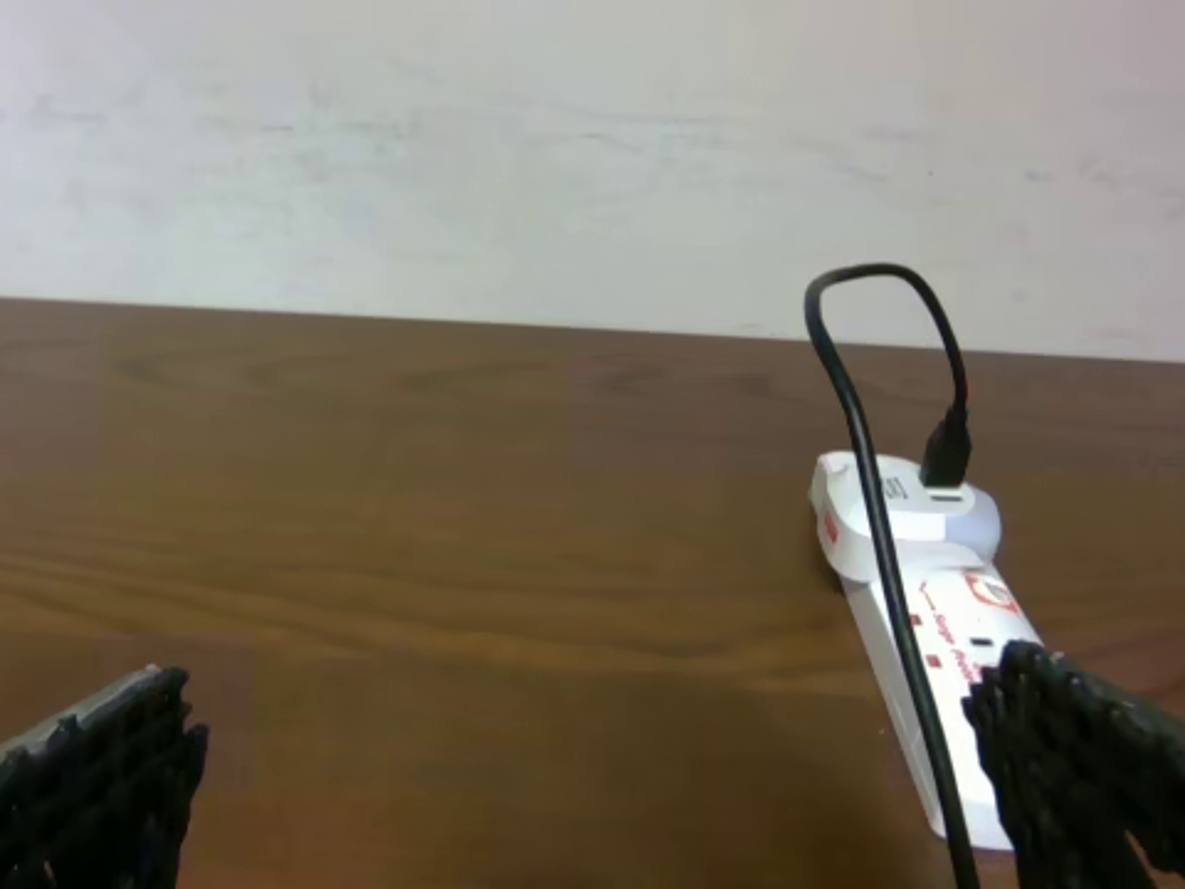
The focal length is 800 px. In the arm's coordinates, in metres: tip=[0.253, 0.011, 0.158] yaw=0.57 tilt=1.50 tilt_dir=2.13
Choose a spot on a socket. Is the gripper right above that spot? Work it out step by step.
Socket: pixel (941, 645)
Where the gripper would land: below the image
Offset right in the image ≈ 0.146 m
Offset up in the image ≈ 0.162 m
Image right, in the arm's axes = (cos(yaw), sin(yaw)) = (cos(0.57), sin(0.57)) = (0.842, 0.540)
Image up, in the arm's axes = (-sin(yaw), cos(yaw)) = (-0.540, 0.842)
Move = offset right × image right + offset up × image up = 0.146 × (0.842, 0.540) + 0.162 × (-0.540, 0.842) = (0.035, 0.215) m
Goal = tip + move = (0.253, 0.011) + (0.035, 0.215) = (0.288, 0.226) m
Distance to move = √(0.035² + 0.215²) = 0.218 m
Lined up (within 0.02 m)? 0.218 ≥ 0.02, so no
